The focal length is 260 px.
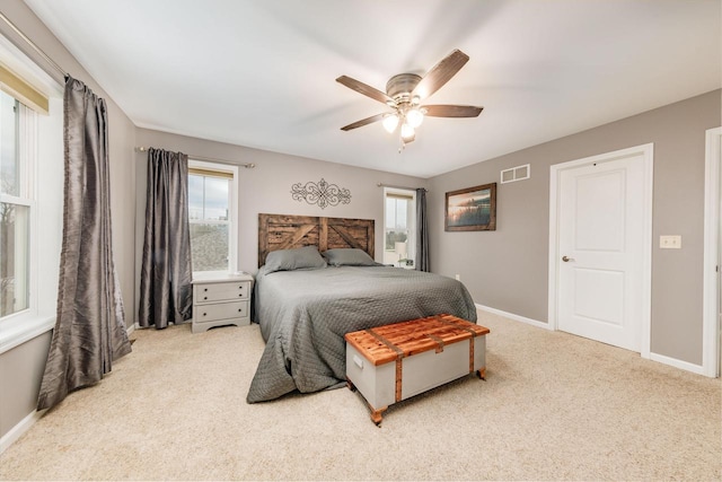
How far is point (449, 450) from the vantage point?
1308mm

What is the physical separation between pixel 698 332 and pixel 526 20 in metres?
2.84

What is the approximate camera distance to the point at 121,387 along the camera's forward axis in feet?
5.82

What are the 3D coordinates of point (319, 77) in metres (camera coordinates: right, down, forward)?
(-0.31, -1.24, 1.95)

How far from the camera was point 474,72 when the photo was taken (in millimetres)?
1859

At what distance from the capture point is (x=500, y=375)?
2029 millimetres

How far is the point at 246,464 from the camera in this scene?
3.98ft

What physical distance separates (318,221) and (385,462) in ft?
10.2

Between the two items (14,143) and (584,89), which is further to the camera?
(584,89)

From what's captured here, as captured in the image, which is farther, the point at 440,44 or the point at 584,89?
the point at 584,89

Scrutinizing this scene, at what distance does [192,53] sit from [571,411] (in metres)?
3.40

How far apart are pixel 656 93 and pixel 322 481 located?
359 centimetres

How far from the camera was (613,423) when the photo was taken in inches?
59.5

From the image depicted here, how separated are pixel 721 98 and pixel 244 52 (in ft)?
11.9

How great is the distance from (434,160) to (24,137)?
160 inches

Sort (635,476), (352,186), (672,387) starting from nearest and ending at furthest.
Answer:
(635,476)
(672,387)
(352,186)

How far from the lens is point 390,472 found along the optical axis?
119cm

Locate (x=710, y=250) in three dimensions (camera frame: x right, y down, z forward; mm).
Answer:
(2846, 74, 2090)

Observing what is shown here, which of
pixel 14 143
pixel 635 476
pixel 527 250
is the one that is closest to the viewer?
pixel 635 476

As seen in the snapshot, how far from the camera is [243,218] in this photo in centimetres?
347

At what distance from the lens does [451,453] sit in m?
1.29

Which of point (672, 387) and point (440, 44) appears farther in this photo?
point (672, 387)

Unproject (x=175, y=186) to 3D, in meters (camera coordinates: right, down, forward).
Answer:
(-2.14, -0.62, 2.96)
